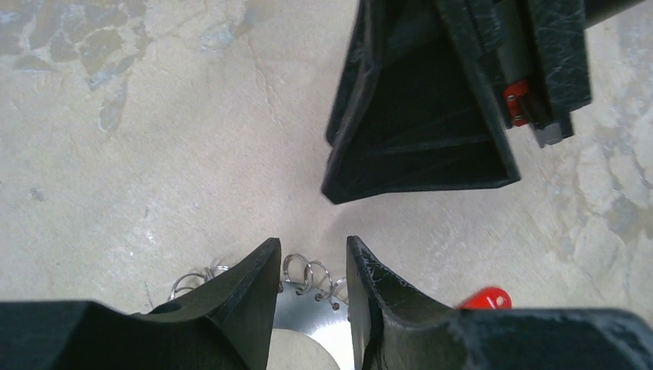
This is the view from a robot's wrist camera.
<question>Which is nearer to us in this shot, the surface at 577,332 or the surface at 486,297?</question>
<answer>surface at 577,332</answer>
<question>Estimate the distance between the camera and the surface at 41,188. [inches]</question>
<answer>7.5</answer>
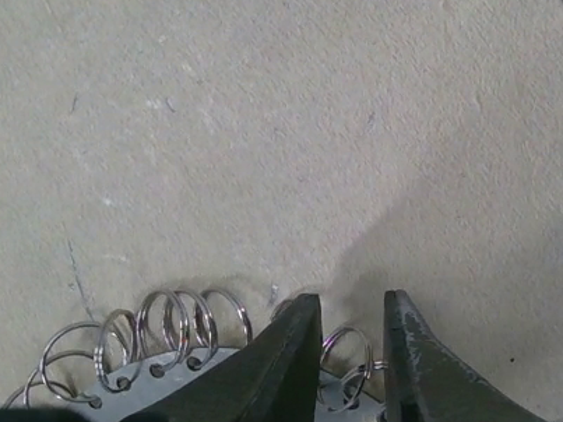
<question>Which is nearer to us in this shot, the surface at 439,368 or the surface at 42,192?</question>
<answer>surface at 439,368</answer>
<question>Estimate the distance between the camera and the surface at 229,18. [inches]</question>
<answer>6.2</answer>
